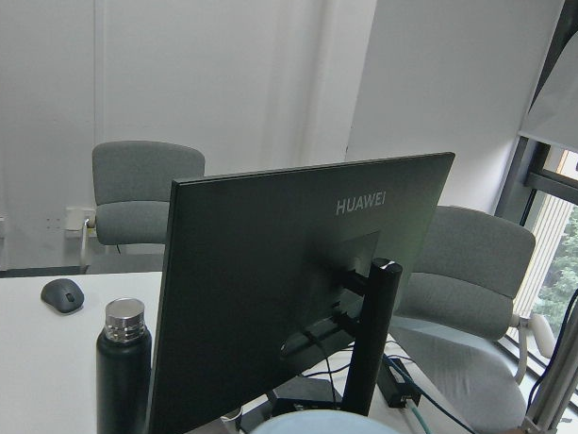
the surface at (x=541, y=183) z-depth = 6.8 feet.
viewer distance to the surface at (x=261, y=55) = 7.2 feet.
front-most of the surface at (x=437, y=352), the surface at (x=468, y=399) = The surface at (x=468, y=399).
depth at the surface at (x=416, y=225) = 2.3 feet.
